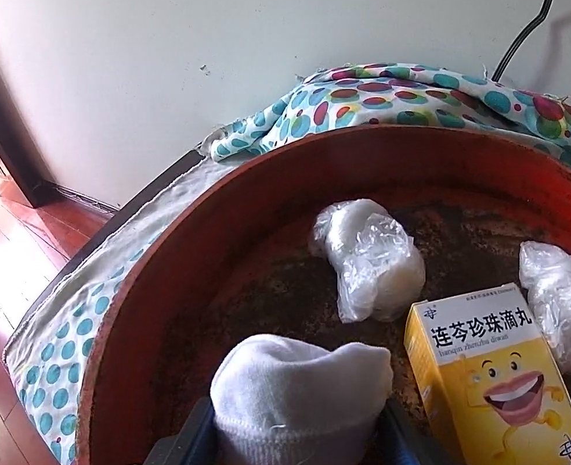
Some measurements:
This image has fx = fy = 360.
how far past the point at (279, 352) is the point at (443, 273), depth-wise
(Unit: cm) A rough figure will do. Digits only.
7
how far past the point at (484, 445) is the point at (343, 29), depth-wise
(Unit: cm) A rough figure will do. Digits only.
27
how far past the point at (338, 25) is the point at (108, 151), depth-wise
(Unit: cm) A rough figure will do. Digits only.
52
